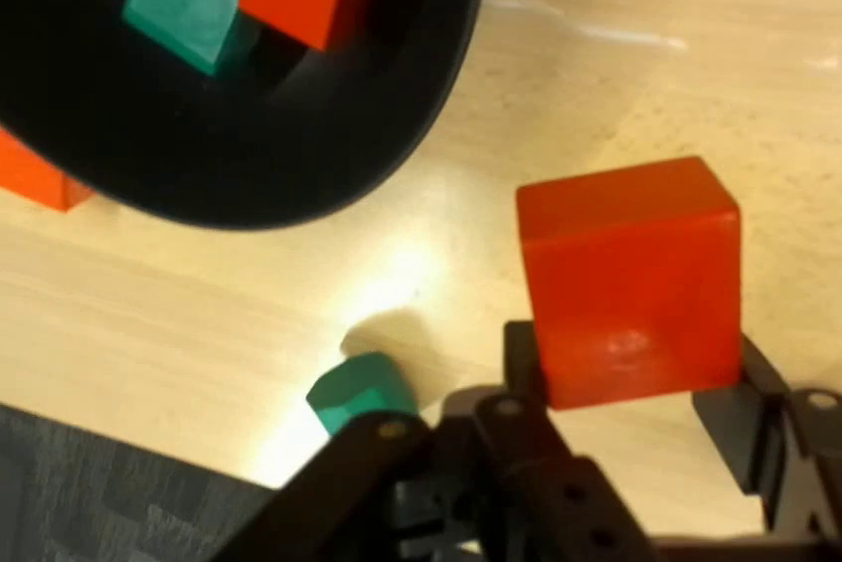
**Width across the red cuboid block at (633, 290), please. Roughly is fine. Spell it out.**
four centimetres

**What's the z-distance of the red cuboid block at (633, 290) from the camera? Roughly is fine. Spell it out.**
thirteen centimetres

